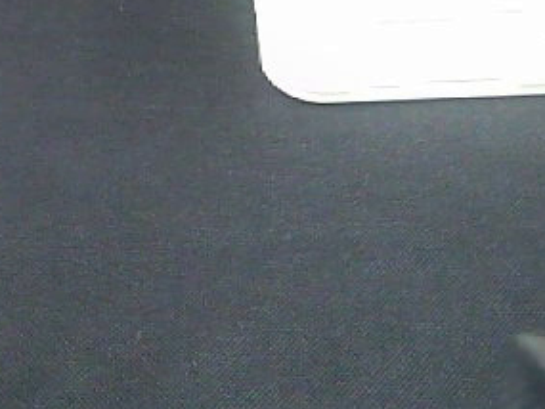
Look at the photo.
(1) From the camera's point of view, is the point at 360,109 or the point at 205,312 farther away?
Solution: The point at 360,109.
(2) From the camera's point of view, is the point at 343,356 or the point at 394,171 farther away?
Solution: The point at 394,171.
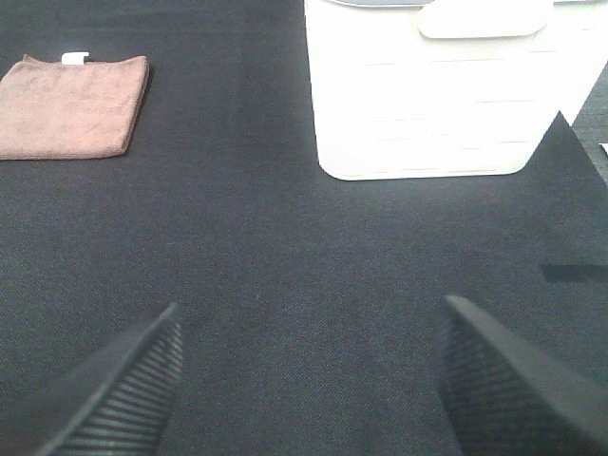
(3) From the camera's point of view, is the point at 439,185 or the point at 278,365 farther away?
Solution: The point at 439,185.
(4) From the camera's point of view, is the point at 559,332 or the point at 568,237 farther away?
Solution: The point at 568,237.
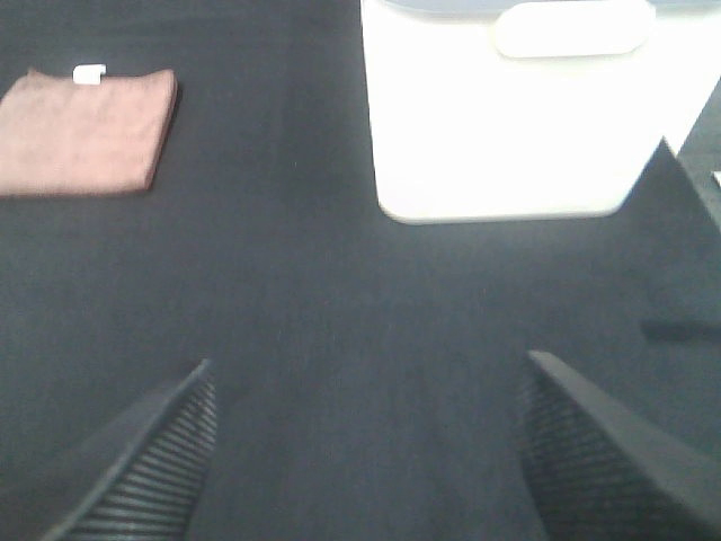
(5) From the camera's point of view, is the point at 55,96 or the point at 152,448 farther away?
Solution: The point at 55,96.
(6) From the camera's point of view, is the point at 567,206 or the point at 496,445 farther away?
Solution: The point at 567,206.
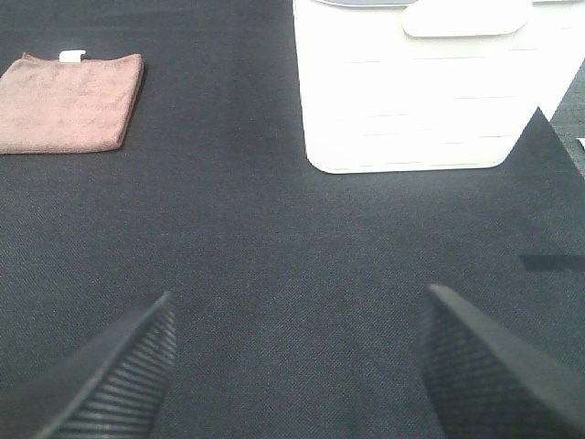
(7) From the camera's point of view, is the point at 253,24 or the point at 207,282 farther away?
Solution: The point at 253,24.
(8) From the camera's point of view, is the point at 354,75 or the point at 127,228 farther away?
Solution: The point at 127,228.
